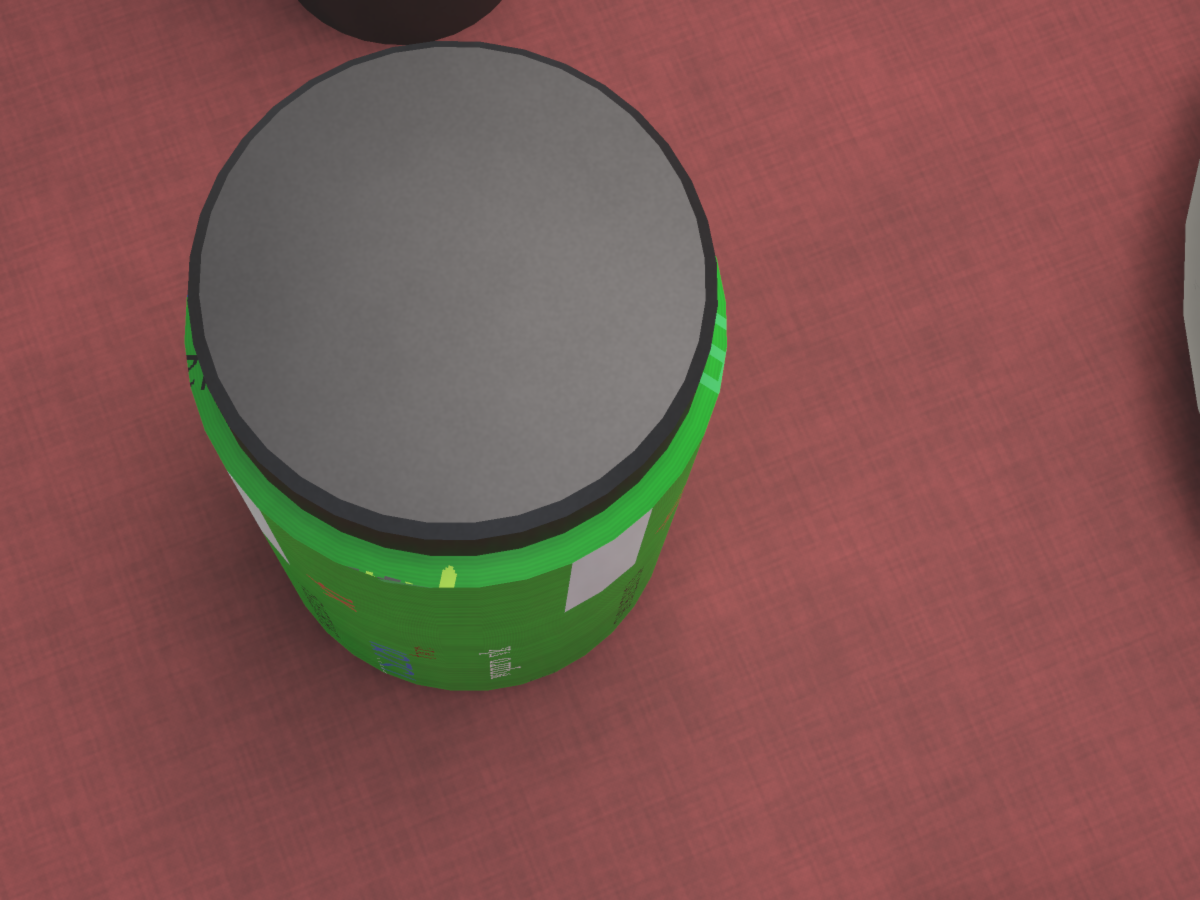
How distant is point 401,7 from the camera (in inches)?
16.41

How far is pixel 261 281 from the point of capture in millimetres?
272

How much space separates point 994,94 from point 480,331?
0.684 ft

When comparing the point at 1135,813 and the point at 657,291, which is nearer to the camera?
the point at 657,291

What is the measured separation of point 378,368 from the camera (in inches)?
10.60

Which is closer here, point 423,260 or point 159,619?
point 423,260

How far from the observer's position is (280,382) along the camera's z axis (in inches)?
10.56

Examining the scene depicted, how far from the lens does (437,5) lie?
16.51 inches

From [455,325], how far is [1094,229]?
209 millimetres

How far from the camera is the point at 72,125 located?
1.395ft

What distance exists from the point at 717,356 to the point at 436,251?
47mm

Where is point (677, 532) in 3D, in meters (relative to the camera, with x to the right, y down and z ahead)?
(0.017, 0.018, 0.408)

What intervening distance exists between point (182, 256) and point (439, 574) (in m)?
0.165

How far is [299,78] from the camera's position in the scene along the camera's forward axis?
43.1 cm

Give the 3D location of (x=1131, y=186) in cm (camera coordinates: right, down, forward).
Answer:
(12.1, -6.0, 43.3)

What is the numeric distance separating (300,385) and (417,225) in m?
0.029

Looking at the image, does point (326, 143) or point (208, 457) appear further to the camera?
point (208, 457)

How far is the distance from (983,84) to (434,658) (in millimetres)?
192

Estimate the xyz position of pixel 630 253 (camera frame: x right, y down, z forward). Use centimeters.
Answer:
(0.4, -2.8, 27.6)

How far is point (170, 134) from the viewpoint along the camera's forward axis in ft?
1.397

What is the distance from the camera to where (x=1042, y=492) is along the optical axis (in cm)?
41.4
